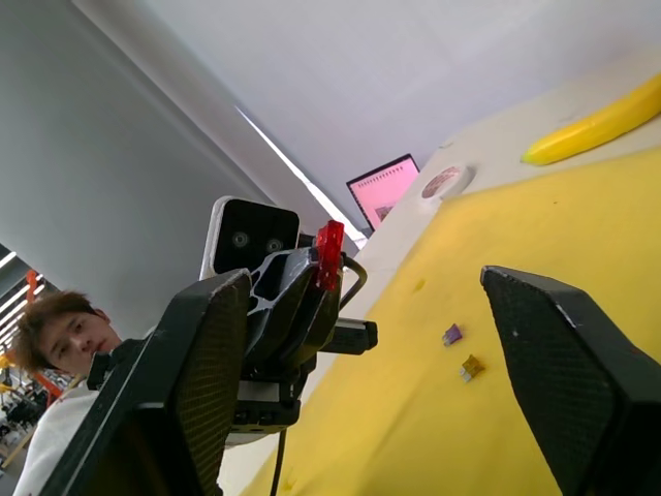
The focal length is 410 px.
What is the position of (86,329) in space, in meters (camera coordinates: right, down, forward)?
(-0.600, 0.204, 0.998)

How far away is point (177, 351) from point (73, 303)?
3.699 feet

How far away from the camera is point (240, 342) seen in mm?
95

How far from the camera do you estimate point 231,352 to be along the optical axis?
0.283ft

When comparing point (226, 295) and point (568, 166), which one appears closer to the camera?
point (226, 295)

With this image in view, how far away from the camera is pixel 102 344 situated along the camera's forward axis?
3.334 ft

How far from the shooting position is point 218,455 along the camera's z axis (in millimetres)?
76

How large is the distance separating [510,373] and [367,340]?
4.59 inches

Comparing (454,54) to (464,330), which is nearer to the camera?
(464,330)

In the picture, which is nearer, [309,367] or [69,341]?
[309,367]

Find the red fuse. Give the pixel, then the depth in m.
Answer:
[331,252], 0.124 m

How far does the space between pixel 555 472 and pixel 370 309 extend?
1.614ft

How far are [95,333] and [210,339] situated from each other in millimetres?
1111

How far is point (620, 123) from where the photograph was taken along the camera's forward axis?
0.46m

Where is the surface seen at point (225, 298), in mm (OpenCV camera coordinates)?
(-21, 11, 83)

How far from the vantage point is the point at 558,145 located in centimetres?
51.0

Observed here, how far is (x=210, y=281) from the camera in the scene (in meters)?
0.09

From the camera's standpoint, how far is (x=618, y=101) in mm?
466
